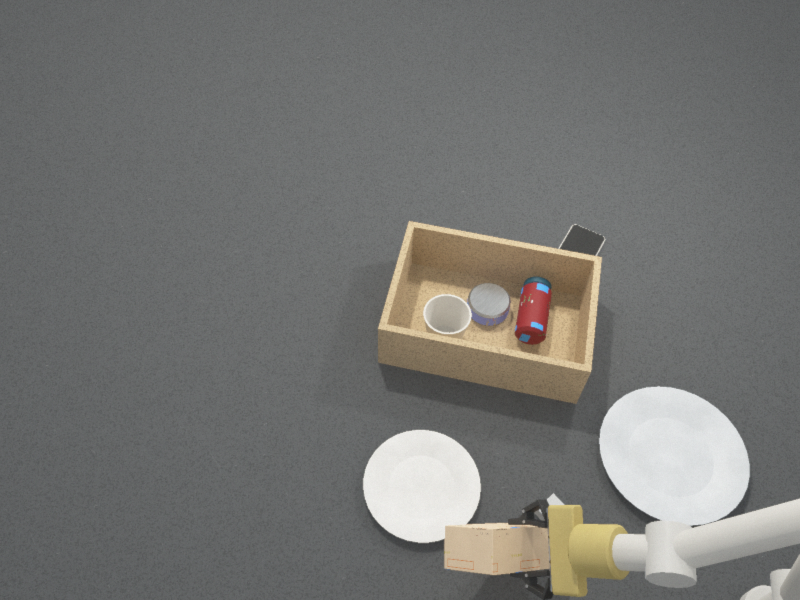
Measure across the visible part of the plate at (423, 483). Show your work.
Physical size ≈ 19.9 cm
Endpoints: (374, 517), (468, 454)
Size in the image = √((468 − 374)² + (517 − 454)²) = 113 px
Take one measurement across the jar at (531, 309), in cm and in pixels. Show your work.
Physical size ≈ 5.7 cm
Endpoints: (519, 308), (548, 312)
Size in the image = √((548 − 519)² + (312 − 308)²) = 29 px
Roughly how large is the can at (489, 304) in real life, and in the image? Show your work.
Physical size ≈ 8.8 cm
Endpoints: (489, 283), (489, 325)
Size in the image = 325 − 283 = 42 px
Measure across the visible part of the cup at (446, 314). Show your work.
Physical size ≈ 8.9 cm
Endpoints: (424, 310), (470, 319)
Size in the image = √((470 − 424)² + (319 − 310)²) = 47 px
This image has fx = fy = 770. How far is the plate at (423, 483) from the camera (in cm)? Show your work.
Depth = focal length × physical size ÷ size in the image = 770 × 19.9 ÷ 113 = 135.6 cm
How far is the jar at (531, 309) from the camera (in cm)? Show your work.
Depth = focal length × physical size ÷ size in the image = 770 × 5.7 ÷ 29 = 151.3 cm
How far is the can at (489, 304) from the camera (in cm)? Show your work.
Depth = focal length × physical size ÷ size in the image = 770 × 8.8 ÷ 42 = 161.3 cm
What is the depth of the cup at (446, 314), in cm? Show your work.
Depth = focal length × physical size ÷ size in the image = 770 × 8.9 ÷ 47 = 145.8 cm
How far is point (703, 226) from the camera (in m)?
1.69
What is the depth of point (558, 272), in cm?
152.4
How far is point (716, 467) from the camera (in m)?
1.36
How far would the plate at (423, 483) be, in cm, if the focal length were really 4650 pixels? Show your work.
Depth = focal length × physical size ÷ size in the image = 4650 × 19.9 ÷ 113 = 818.9 cm
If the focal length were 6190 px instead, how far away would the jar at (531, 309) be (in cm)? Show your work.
Depth = focal length × physical size ÷ size in the image = 6190 × 5.7 ÷ 29 = 1216.7 cm
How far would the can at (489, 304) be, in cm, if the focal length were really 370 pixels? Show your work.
Depth = focal length × physical size ÷ size in the image = 370 × 8.8 ÷ 42 = 77.5 cm
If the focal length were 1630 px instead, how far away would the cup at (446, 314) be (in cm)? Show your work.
Depth = focal length × physical size ÷ size in the image = 1630 × 8.9 ÷ 47 = 308.7 cm
